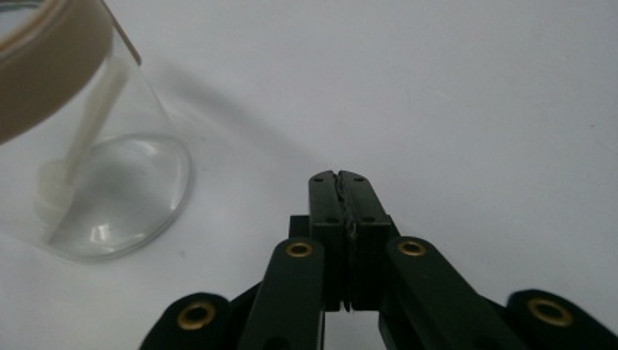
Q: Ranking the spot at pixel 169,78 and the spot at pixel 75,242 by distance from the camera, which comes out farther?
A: the spot at pixel 169,78
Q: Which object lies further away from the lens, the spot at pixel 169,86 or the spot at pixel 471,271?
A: the spot at pixel 169,86
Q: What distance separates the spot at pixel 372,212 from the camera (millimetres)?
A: approximately 77 millimeters
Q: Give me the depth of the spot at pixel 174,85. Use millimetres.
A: approximately 200 millimeters
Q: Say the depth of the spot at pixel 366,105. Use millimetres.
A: approximately 183 millimeters
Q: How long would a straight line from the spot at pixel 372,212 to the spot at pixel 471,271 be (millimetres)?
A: approximately 80 millimeters
